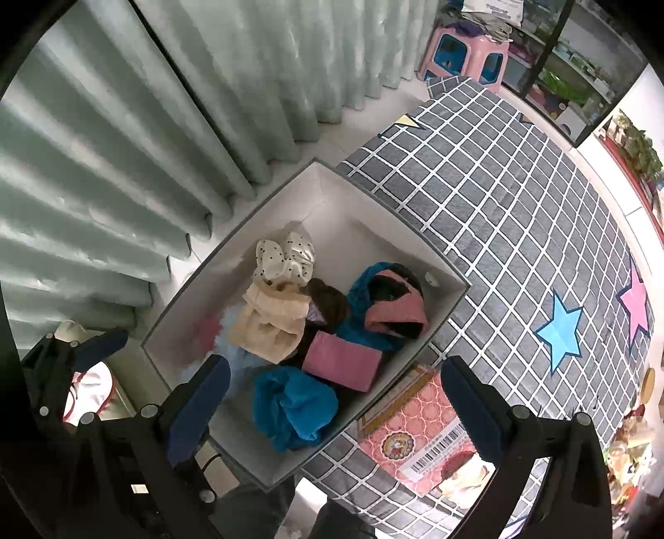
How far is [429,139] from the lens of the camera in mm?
338

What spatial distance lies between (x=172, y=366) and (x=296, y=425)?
156mm

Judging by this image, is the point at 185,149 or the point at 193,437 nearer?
the point at 193,437

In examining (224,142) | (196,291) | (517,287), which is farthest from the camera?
(224,142)

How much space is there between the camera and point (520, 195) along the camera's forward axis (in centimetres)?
31.4

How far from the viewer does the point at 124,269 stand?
66.4 centimetres

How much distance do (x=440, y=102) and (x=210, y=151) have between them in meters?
0.63

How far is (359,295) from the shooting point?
10.99 inches

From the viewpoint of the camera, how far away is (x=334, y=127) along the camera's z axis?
3.182ft

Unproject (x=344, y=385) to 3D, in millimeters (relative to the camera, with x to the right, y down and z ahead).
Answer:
(8, 95, 222)

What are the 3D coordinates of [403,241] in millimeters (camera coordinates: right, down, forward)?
(69, -43, 253)

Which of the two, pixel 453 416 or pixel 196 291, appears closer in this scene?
pixel 453 416

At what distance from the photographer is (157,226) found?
70.1cm

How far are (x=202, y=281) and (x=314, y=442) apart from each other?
0.19 metres

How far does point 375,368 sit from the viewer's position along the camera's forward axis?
0.22 m

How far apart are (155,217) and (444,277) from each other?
2.862ft

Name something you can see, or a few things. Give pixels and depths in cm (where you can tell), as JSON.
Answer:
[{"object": "grey checked rug", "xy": [497, 216], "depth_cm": 31.1}, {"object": "pink stool", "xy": [464, 54]}]

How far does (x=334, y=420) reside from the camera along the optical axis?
0.21 m
